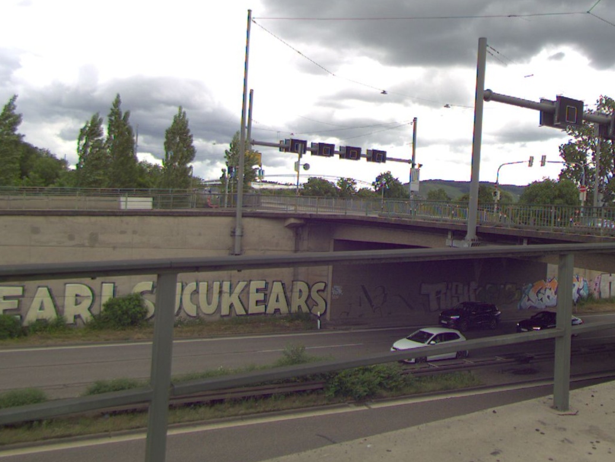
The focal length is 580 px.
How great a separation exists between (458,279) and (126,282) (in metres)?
24.2

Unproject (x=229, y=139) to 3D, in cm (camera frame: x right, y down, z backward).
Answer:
(-647, -730, -4860)

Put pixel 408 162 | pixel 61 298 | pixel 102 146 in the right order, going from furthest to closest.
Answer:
pixel 408 162 > pixel 102 146 > pixel 61 298

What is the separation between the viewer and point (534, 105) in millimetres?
26391

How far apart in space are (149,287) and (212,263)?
12.5ft

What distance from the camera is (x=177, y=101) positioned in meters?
45.2

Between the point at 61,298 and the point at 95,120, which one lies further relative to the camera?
the point at 95,120

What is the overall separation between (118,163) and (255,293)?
19.7 metres

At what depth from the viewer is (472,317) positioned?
37592 mm

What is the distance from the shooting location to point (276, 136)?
181 ft

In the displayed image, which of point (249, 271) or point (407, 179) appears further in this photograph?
point (407, 179)

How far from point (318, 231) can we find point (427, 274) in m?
9.71

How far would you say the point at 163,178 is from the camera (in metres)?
44.9

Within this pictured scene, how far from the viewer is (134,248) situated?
3313 centimetres

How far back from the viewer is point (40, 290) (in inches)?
1225

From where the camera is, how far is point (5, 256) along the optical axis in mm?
30313

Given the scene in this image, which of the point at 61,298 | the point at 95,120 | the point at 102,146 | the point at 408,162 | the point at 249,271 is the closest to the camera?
the point at 61,298

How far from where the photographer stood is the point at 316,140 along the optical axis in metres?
57.4

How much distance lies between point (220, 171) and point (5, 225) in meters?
19.8

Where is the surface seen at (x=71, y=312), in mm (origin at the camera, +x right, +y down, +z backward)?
(-12387, 4063, -31774)

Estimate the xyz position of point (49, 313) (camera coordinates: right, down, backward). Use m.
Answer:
(-13.30, 4.04, -31.27)

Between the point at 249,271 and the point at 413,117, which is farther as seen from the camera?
the point at 413,117

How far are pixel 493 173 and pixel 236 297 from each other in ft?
114
